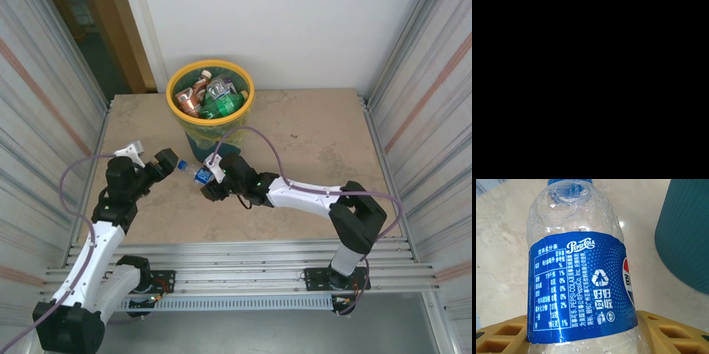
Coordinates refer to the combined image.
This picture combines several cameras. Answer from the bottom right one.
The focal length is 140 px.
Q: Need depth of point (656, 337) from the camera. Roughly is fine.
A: Around 62 mm.
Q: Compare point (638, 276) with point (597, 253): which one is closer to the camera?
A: Looks like point (597, 253).
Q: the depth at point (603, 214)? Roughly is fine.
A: That's 75 mm.
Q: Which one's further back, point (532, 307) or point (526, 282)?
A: Point (526, 282).
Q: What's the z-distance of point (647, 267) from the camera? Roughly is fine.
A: It's roughly 241 mm from the lens.
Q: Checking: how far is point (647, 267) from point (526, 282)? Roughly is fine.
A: Best guess: 214 mm.
